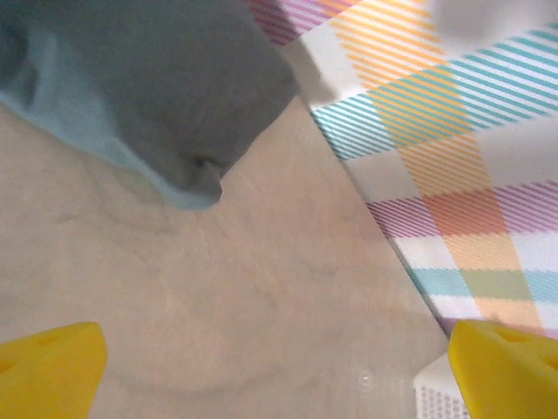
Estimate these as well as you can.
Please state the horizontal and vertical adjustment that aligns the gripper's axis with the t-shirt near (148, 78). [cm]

It's 8.9 centimeters to the left and 5.0 centimeters up in the gripper's frame.

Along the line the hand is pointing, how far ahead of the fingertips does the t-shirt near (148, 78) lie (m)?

About 0.189 meters, forward only.

